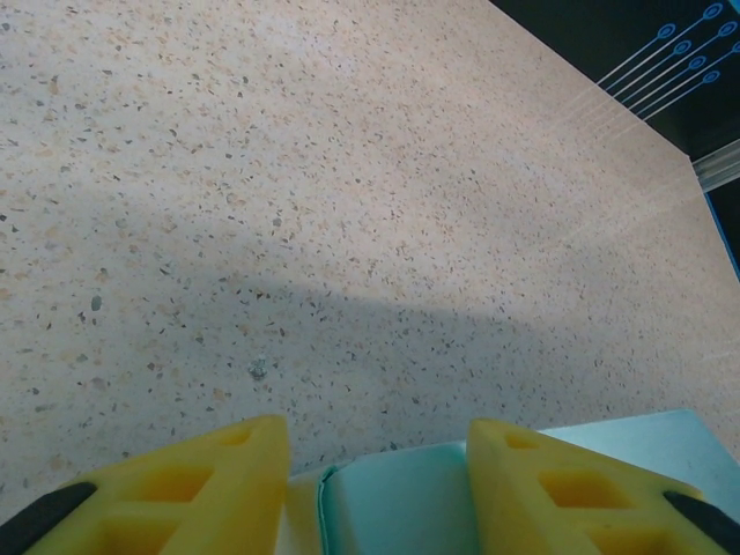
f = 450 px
Operator: please estimate depth for the spot at pixel <623, 118>
Don't use digits.
Robot: fifty-eight centimetres
Operator: Of the two, the spot at pixel <243, 266> and the spot at pixel <435, 96>, which one is farther back?
Robot: the spot at pixel <435, 96>
Operator: Let me know the depth of the spot at pixel <254, 293>. Don't use digits.
Robot: twenty centimetres
Operator: Work out how far the spot at pixel <623, 118> is from the spot at pixel <439, 422>. Don't use digits.
Robot: fifty-four centimetres
Operator: Please tell me the depth of the spot at pixel <439, 430> as seen from the camera. Don't use digits.
Robot: twenty-two centimetres
Operator: So how far away from us is the spot at pixel <79, 489> in this picture? Don't use digits.
Robot: six centimetres
Operator: Quick check: how far is the spot at pixel <243, 266> from the spot at pixel <439, 430>? Don't use digits.
Robot: twelve centimetres
Operator: If I drew a straight line from the spot at pixel <435, 96> to the spot at pixel <254, 293>, how long would it be? Don't use digits.
Robot: twenty-three centimetres
